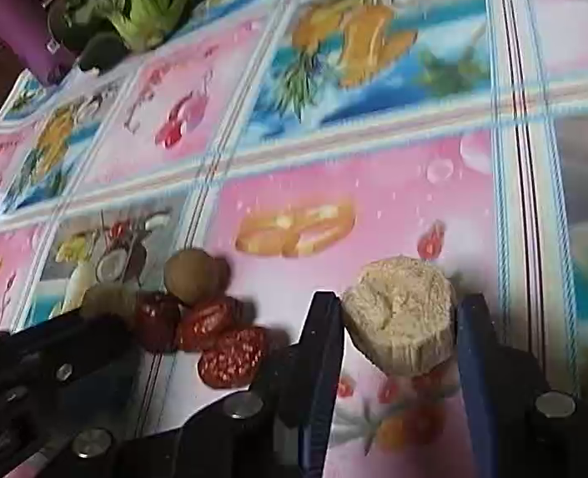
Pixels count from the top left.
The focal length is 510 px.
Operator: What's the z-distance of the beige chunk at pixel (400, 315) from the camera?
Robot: About 0.115 m
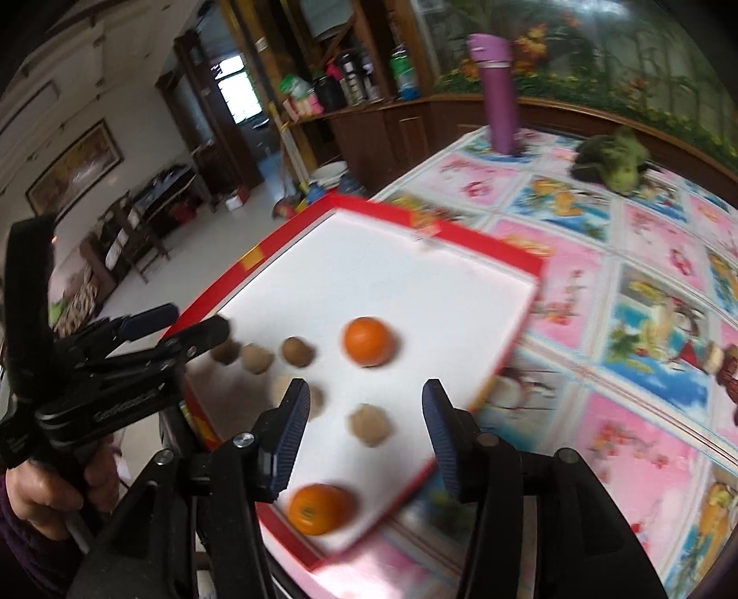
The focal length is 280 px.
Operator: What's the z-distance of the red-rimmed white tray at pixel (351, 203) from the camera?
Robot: About 0.302 m
